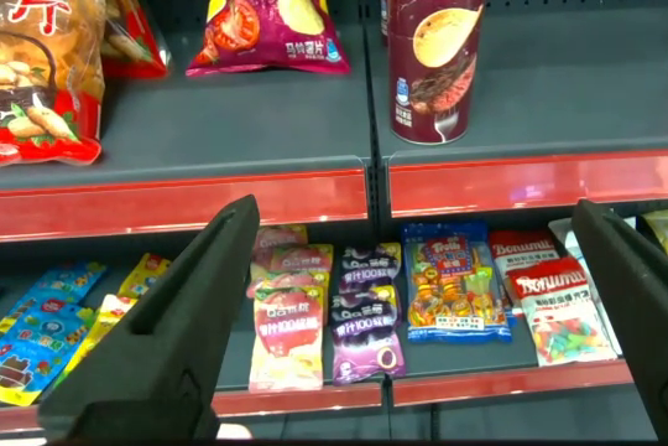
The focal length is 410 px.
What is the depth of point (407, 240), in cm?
74.3
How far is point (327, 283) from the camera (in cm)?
69.3
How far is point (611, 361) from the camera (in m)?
0.631
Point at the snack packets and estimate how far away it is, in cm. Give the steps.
Position in the image: (449, 286)
Opposite edges: (409, 285), (497, 280)
Size in the image = √((497 - 409)² + (285 - 280)²) = 88 px
Actual size ≈ 15.0 cm
Distance from the camera = focal length × actual size / size in the image = 410 × 15.0 / 88 = 69.9 cm
